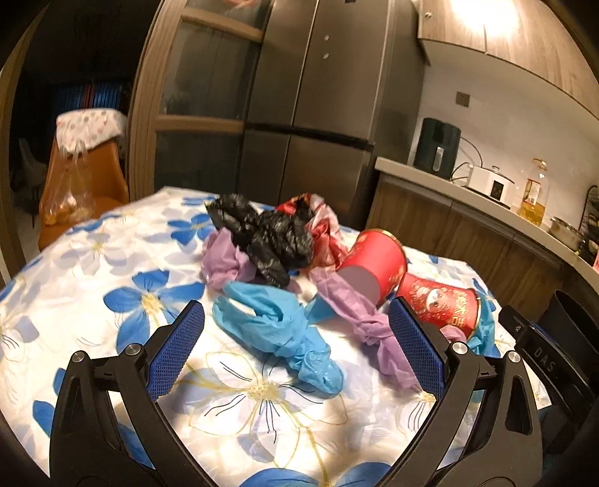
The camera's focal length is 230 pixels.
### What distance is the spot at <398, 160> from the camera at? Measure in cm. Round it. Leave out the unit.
107

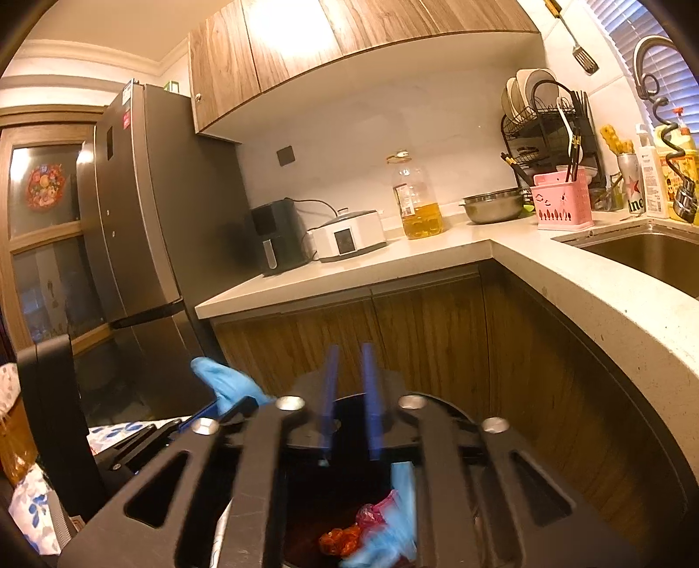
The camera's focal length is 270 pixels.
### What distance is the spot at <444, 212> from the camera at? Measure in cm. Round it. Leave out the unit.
111

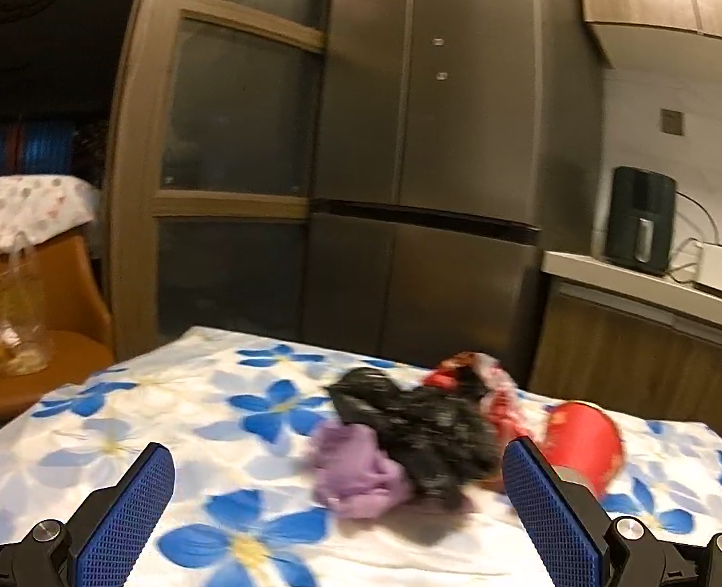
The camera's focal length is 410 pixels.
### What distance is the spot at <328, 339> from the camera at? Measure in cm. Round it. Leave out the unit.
126

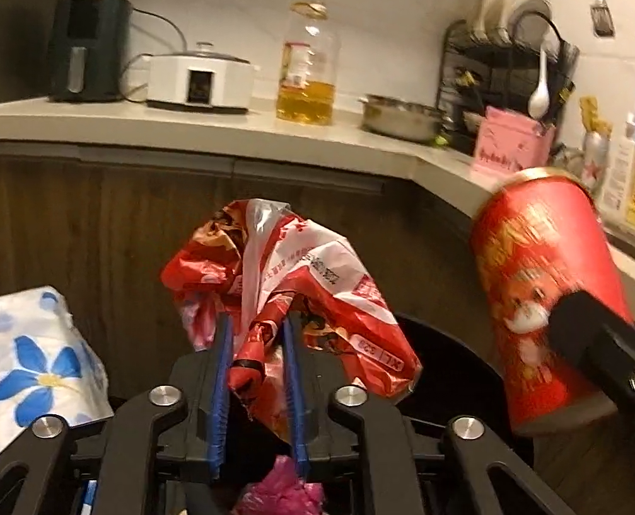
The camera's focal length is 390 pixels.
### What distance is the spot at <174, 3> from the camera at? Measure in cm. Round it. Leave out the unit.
93

